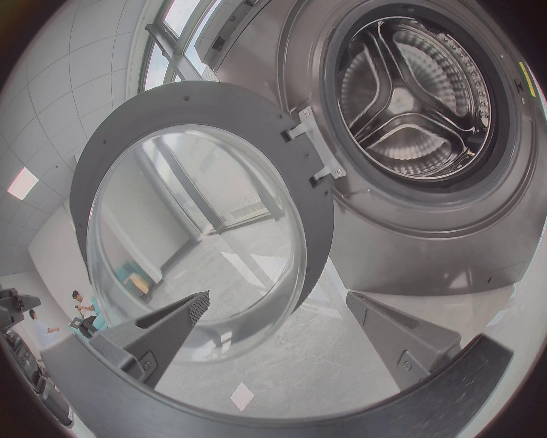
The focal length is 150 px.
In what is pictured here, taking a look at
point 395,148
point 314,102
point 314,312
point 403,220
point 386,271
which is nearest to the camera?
point 314,102

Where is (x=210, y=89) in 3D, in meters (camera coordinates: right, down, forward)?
(-0.087, -0.177, 0.154)

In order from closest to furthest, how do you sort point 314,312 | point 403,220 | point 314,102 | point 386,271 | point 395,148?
point 314,102
point 403,220
point 386,271
point 395,148
point 314,312

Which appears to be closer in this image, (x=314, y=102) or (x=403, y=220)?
(x=314, y=102)

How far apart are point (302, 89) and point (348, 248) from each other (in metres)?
0.34

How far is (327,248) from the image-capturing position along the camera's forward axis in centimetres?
24.8

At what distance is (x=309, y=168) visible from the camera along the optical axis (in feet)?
0.69

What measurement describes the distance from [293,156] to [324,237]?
139mm

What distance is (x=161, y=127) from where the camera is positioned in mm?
149

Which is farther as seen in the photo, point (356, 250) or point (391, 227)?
point (356, 250)

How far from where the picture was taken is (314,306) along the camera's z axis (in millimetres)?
481

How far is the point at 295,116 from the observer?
22.2cm

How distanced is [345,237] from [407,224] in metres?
0.14

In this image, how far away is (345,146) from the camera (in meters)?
0.21

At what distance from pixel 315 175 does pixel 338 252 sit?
23.9cm

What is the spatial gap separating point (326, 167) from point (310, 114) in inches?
3.64

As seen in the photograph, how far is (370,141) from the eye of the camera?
39.4 centimetres

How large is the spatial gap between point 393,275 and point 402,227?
15.8 cm

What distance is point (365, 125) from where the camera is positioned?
36.9 cm

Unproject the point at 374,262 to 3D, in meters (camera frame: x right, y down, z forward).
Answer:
(0.246, 0.107, 0.311)

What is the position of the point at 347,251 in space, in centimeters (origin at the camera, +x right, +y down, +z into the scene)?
(18.3, 8.0, 34.4)

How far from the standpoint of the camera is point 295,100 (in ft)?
0.67
